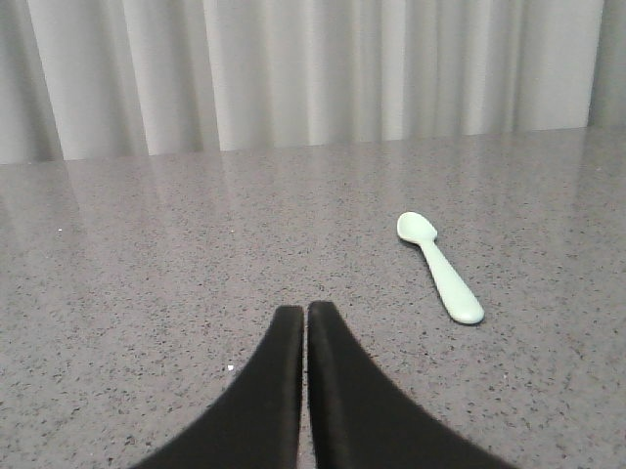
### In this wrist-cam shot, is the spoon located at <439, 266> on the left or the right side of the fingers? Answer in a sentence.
To grasp the spoon located at <439, 266>, the jaws have to slide right.

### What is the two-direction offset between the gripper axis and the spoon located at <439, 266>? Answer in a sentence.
Aligning the claw with the spoon located at <439, 266> in gripper coordinates takes 108 mm right and 99 mm down.

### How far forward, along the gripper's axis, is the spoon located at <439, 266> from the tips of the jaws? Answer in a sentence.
The remaining forward travel before the fingers are even with the spoon located at <439, 266> is 224 mm.

